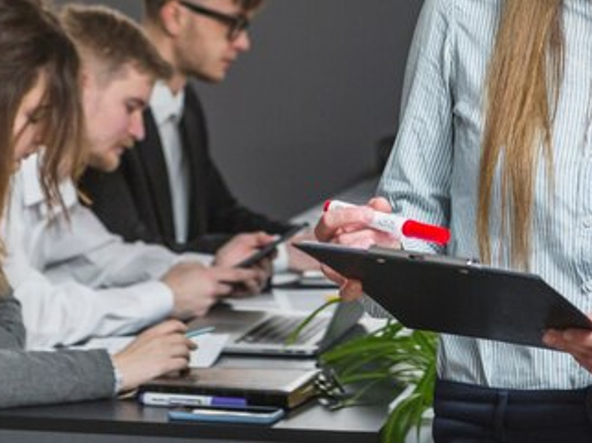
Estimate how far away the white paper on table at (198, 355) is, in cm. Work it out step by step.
Edges: (77, 347), (223, 347)
Real size across the line of sight ~ 25.2 cm
Apparent size = 223 - 77 = 146 px
Focal length ~ 1820 px
Depth = focal length * real size / apparent size = 1820 * 25.2 / 146 = 314.1 cm
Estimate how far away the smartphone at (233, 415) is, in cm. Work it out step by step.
Edges: (167, 414), (284, 417)
Real size across the line of sight ~ 16.3 cm
Apparent size = sqrt((284 - 167)**2 + (417 - 414)**2) = 117 px
Depth = focal length * real size / apparent size = 1820 * 16.3 / 117 = 253.6 cm
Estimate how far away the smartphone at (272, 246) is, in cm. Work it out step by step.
Edges: (243, 268), (306, 222)
Real size across the line of sight ~ 15.7 cm
Apparent size = sqrt((306 - 243)**2 + (268 - 222)**2) = 78 px
Depth = focal length * real size / apparent size = 1820 * 15.7 / 78 = 366.3 cm
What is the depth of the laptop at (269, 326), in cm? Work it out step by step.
Edges: (193, 325), (360, 318)
Real size across the line of sight ~ 28.8 cm
Apparent size = sqrt((360 - 193)**2 + (325 - 318)**2) = 167 px
Depth = focal length * real size / apparent size = 1820 * 28.8 / 167 = 313.9 cm
